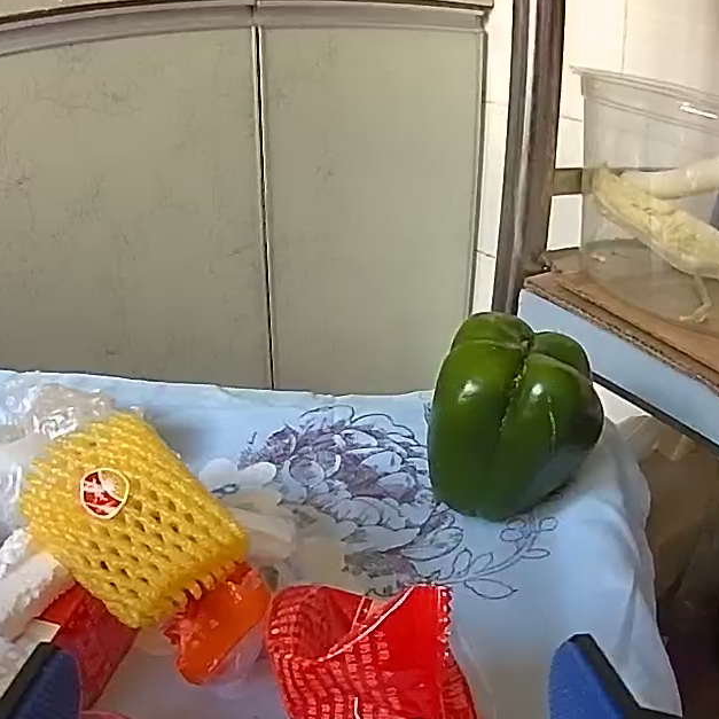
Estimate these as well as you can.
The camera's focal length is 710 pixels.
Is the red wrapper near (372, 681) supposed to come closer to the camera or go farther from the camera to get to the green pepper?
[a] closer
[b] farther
[b]
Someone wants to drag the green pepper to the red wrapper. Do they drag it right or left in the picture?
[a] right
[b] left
[b]
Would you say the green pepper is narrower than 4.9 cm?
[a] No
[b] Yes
[a]
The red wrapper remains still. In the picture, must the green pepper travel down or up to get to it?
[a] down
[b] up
[a]
